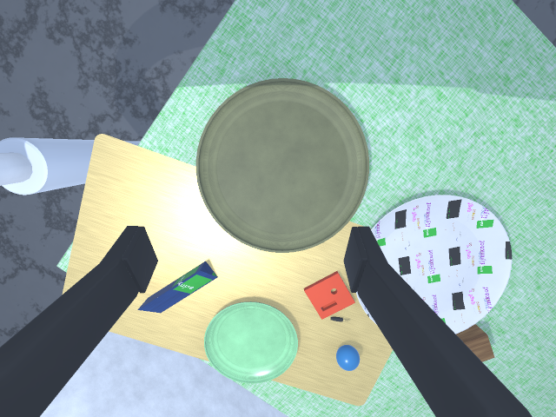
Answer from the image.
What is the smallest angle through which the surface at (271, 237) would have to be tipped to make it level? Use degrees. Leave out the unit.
15

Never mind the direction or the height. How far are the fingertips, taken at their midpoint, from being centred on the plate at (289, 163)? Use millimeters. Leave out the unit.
20

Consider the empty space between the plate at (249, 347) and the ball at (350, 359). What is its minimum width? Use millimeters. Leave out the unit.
73

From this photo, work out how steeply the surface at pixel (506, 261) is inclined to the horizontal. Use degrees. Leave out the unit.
27

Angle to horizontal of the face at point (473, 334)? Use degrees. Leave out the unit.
89

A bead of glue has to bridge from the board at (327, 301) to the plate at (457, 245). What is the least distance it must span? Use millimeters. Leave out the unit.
13

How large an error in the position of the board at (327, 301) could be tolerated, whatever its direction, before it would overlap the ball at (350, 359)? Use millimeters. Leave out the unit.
65

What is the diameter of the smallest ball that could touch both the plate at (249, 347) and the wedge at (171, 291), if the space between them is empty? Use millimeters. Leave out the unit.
53

